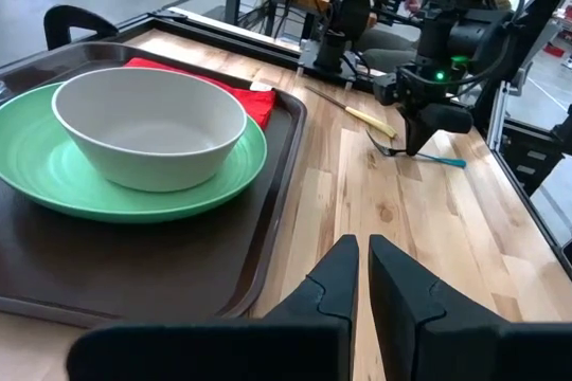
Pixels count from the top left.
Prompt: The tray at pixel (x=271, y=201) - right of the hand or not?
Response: no

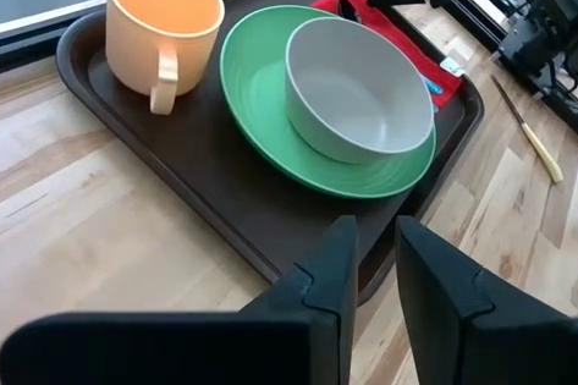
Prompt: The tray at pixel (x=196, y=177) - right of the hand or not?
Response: no

